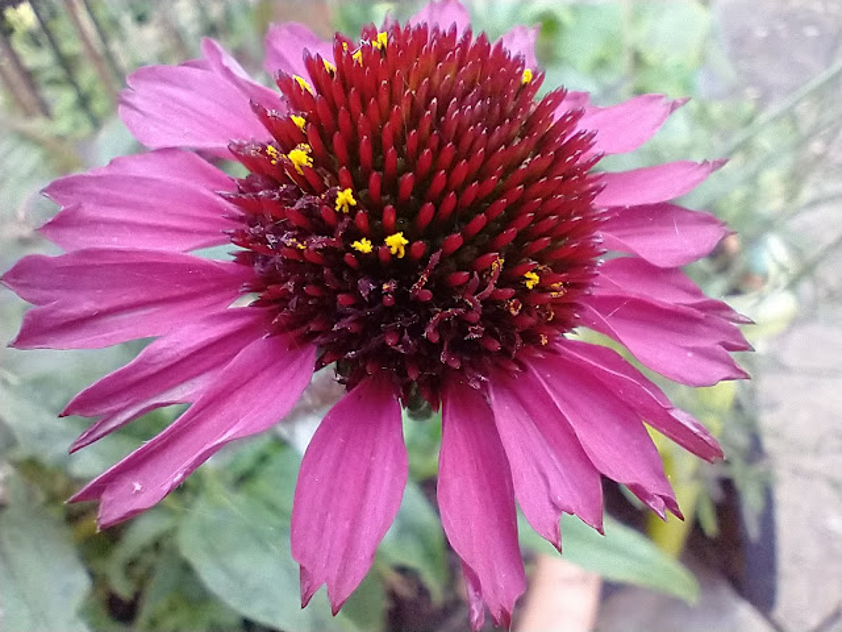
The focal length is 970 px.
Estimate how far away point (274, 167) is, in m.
0.101
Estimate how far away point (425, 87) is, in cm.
10.3
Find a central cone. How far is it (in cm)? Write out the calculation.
Pixel: (420, 208)
Endpoints: (278, 84), (570, 327)
Size in the image = sqrt((570 - 278)^2 + (327 - 84)^2) = 380 px
Physical size ≈ 3.9 cm
Depth = focal length * physical size / size in the image = 970 * 3.9 / 380 = 10.0 cm
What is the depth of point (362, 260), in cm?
9.7
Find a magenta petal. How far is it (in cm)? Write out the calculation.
Pixel: (207, 428)
Endpoints: (99, 512), (312, 346)
Size in the image = sqrt((312 - 99)^2 + (512 - 346)^2) = 270 px
Physical size ≈ 2.5 cm
Depth = focal length * physical size / size in the image = 970 * 2.5 / 270 = 9.0 cm
